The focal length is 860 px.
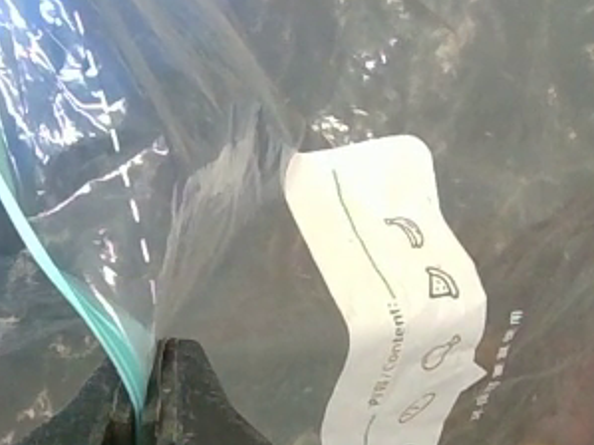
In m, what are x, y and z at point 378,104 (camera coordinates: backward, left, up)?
(-0.382, -0.034, 0.051)

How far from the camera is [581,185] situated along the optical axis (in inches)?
14.05

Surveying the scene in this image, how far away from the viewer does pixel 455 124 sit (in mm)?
378

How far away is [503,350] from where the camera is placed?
0.350m

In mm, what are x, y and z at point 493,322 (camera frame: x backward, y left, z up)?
(-353, -77, -40)

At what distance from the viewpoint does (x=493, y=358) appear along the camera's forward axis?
34.9 centimetres

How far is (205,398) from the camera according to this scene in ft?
0.373

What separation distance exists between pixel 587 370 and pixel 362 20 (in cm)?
17.3

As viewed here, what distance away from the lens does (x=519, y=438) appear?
346 mm

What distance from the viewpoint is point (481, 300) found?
0.351m

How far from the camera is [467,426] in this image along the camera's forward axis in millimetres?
348

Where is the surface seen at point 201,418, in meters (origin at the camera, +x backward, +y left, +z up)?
(-0.106, 0.012, -0.024)

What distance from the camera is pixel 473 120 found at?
1.235ft
